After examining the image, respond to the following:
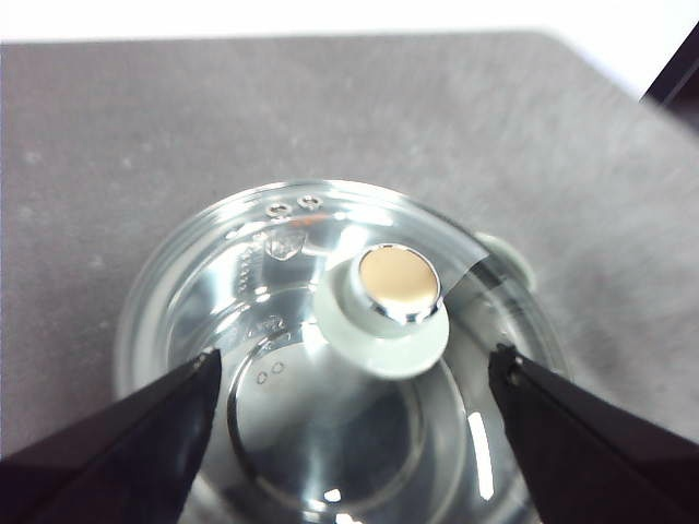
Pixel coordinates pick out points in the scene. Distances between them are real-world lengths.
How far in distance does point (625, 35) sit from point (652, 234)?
763 millimetres

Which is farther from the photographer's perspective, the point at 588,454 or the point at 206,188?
the point at 206,188

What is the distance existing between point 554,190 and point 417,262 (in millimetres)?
460

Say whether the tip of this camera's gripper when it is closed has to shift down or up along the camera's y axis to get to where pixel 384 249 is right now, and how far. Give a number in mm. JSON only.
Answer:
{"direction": "up", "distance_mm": 33}

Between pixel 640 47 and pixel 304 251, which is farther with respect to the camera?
pixel 640 47

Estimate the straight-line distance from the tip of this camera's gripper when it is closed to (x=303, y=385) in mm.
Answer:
252

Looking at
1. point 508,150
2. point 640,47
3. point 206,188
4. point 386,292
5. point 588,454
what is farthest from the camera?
point 640,47

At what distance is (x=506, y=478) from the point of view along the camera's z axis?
26.6cm

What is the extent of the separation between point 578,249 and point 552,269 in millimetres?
56

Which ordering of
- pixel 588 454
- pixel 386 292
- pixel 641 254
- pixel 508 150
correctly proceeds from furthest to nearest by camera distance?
pixel 508 150 → pixel 641 254 → pixel 386 292 → pixel 588 454

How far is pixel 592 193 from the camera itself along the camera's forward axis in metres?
0.649

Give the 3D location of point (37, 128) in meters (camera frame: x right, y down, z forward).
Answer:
(-0.319, -0.134, 0.496)

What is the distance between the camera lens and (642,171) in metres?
0.715

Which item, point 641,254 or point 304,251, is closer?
point 304,251

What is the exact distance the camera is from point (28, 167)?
1.516 ft

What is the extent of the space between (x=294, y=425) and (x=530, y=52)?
31.58 inches

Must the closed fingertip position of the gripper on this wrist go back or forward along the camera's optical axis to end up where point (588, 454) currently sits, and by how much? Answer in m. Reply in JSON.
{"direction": "back", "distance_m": 0.045}

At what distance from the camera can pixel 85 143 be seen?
49.7 centimetres

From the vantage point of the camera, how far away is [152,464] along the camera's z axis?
0.094 m

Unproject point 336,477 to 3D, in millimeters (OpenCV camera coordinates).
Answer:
(-14, 144, 333)

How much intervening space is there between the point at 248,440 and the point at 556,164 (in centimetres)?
54.2

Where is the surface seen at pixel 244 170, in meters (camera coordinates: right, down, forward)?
(-0.118, -0.096, 0.515)

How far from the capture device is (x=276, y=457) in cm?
33.1

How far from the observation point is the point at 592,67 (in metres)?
0.913

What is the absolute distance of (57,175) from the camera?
464mm

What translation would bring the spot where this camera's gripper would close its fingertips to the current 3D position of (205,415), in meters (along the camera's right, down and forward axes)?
(-0.036, 0.009, -0.016)

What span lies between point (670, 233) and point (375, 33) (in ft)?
1.691
